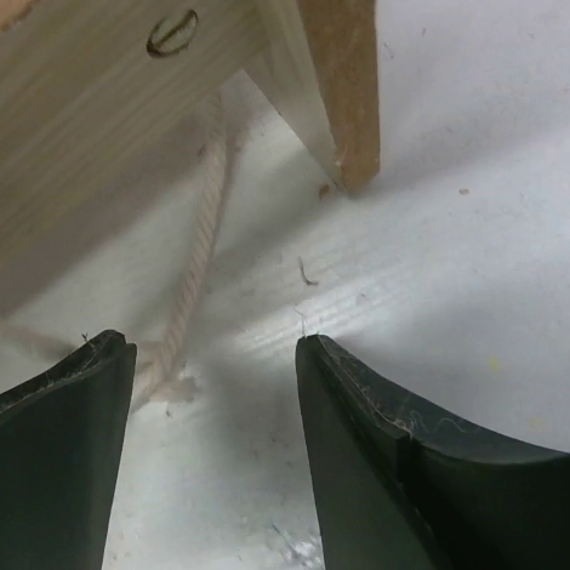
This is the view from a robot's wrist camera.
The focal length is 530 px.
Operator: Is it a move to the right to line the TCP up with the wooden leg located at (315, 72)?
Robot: Yes.
